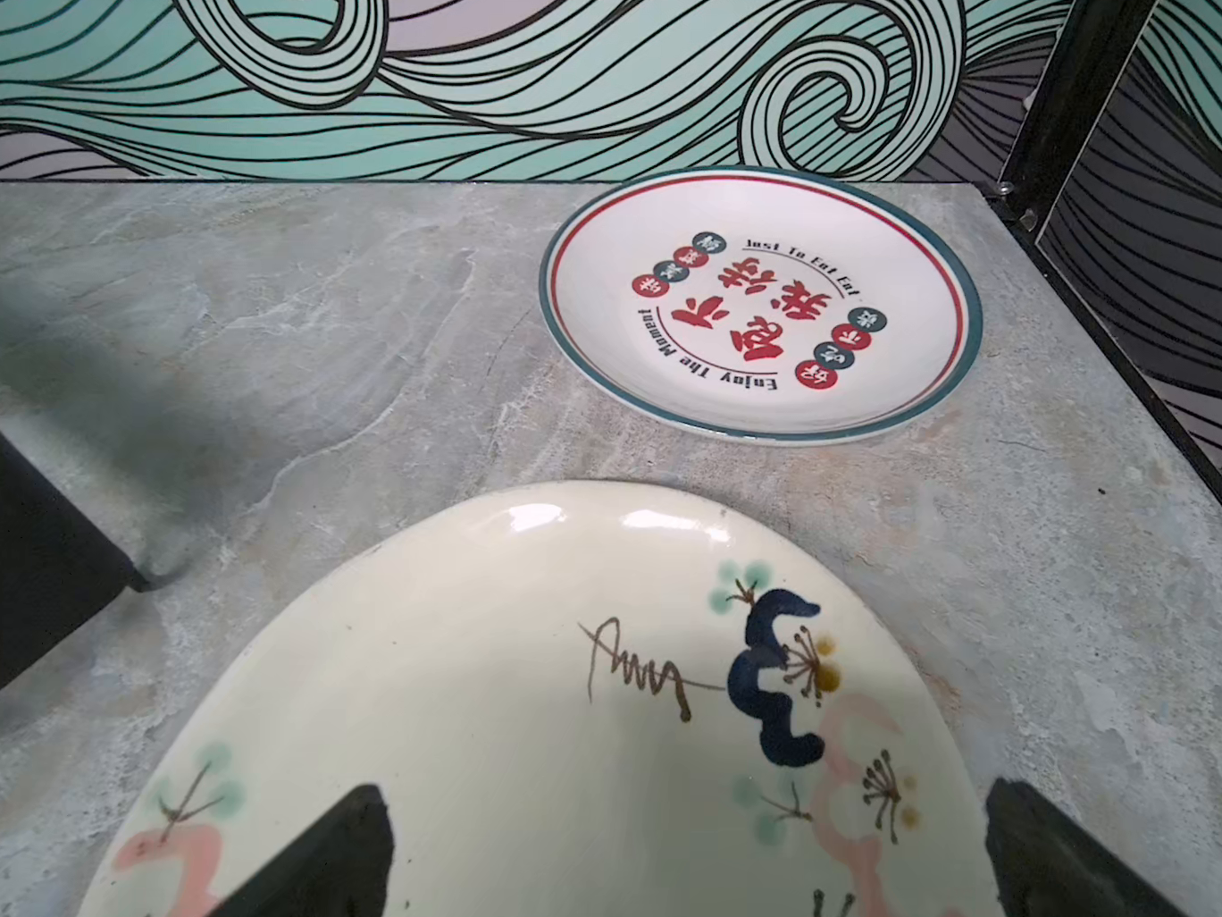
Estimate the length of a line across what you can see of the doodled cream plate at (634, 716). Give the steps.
Actual size ≈ 19.5 cm
Edges: (171, 748), (955, 748)
Size in pixels = 955 - 171 = 784 px
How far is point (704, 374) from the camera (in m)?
0.262
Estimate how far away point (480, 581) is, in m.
0.187
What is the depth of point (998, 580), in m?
0.208
